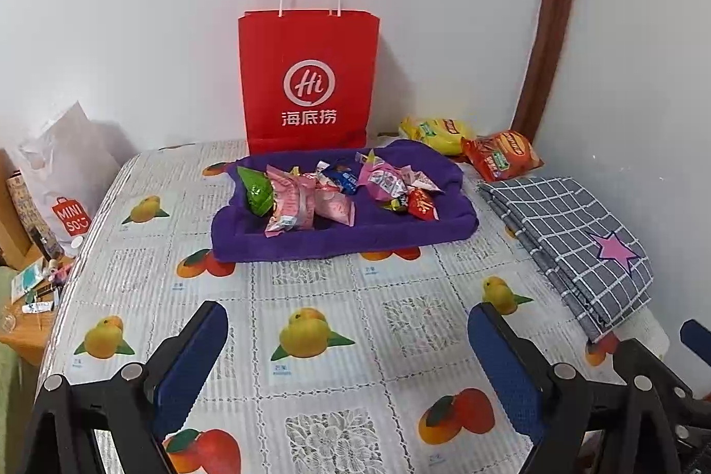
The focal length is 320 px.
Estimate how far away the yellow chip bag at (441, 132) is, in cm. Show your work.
Physical size ≈ 12.8 cm
Edges: (407, 117), (461, 142)
Size in the image = √((461 − 407)² + (142 − 117)²) = 60 px
Distance from the camera = focal length × physical size ÷ size in the image = 320 × 12.8 ÷ 60 = 68.3 cm
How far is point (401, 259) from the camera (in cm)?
41.2
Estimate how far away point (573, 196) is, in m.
0.530
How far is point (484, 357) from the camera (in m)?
0.096
